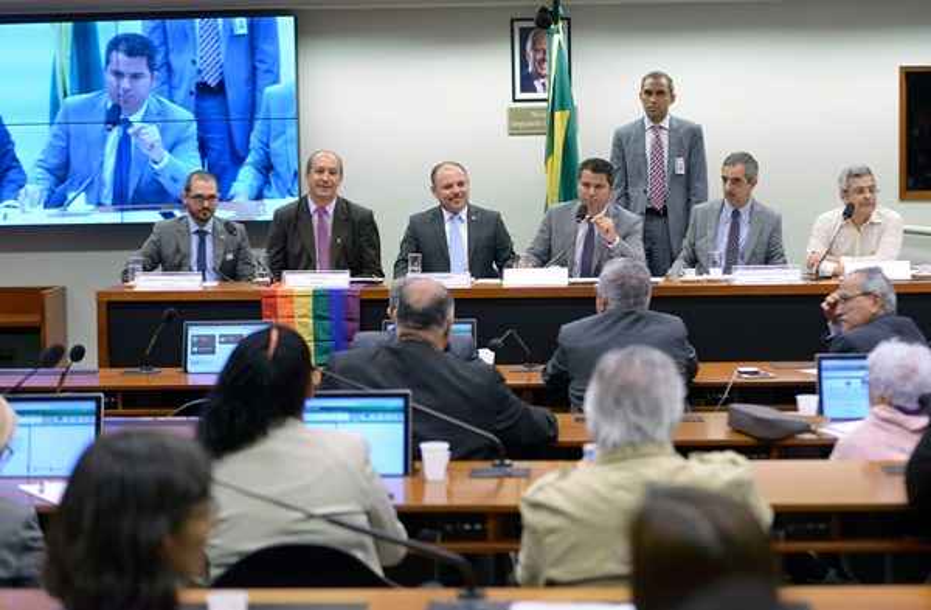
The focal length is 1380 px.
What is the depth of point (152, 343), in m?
6.434
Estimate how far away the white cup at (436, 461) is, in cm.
388.8
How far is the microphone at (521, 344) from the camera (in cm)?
641.4
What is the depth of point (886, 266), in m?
7.266
